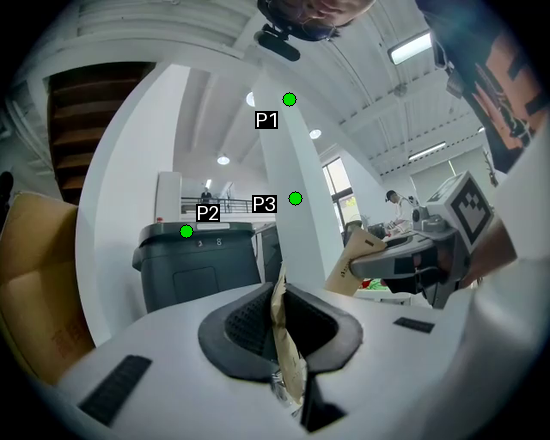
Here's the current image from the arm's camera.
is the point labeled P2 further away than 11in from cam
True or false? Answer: true
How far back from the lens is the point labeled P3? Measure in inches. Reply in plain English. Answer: Roughly 22in.
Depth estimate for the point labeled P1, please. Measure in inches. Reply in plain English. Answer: I'd say 29in.
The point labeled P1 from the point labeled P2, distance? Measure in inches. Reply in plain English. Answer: I'd say 41in.
